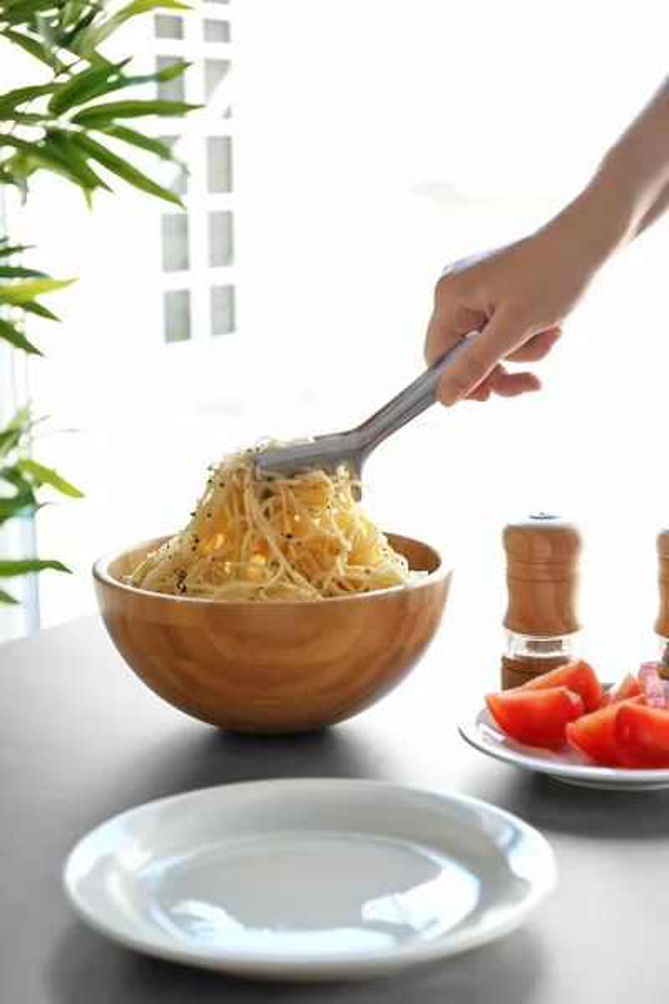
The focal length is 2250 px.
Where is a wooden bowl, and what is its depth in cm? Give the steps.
Position in the image: (271, 645)
Edge pixels: (117, 648), (432, 638)
Size in the image = sqrt((432 - 117)**2 + (648 - 638)**2) = 315 px
Actual size ~ 20.9 cm
Distance = focal length * actual size / size in the image = 2250 * 20.9 / 315 = 149.3 cm
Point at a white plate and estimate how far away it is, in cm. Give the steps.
Position in the image: (308, 877)
Edge pixels: (64, 881), (552, 874)
Size in the image = sqrt((552 - 64)**2 + (881 - 874)**2) = 488 px
Actual size ~ 27.5 cm
Distance = focal length * actual size / size in the image = 2250 * 27.5 / 488 = 126.8 cm
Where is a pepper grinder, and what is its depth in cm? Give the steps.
Position in the image: (542, 596)
Edge pixels: (532, 678), (549, 512)
Size in the image = sqrt((549 - 532)**2 + (678 - 512)**2) = 167 px
Actual size ~ 11.9 cm
Distance = focal length * actual size / size in the image = 2250 * 11.9 / 167 = 160.3 cm
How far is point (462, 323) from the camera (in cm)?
176.0
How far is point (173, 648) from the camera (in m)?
1.490
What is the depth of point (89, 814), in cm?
142.4
